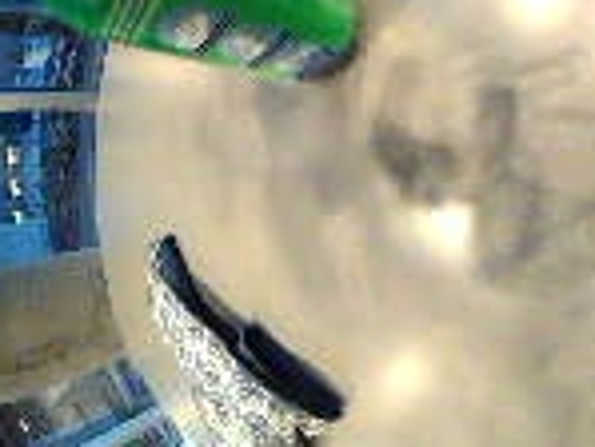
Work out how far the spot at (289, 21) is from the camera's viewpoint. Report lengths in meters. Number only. 0.119
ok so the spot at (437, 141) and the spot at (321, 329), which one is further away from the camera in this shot spot at (321, 329)
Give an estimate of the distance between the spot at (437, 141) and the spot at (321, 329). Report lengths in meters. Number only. 0.155
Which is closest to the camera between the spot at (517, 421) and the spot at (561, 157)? spot at (561, 157)
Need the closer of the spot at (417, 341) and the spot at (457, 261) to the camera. spot at (457, 261)
